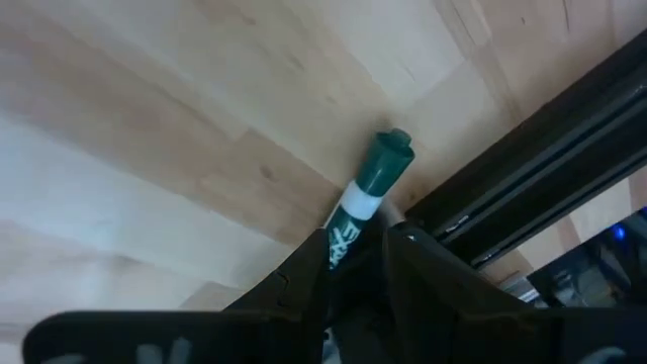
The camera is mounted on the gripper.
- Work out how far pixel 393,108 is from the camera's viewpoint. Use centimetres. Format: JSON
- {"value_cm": 13.6}
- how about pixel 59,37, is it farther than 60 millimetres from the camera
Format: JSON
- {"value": true}
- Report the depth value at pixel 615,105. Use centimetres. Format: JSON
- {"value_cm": 14.6}
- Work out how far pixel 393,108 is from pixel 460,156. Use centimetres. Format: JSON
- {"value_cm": 5.3}
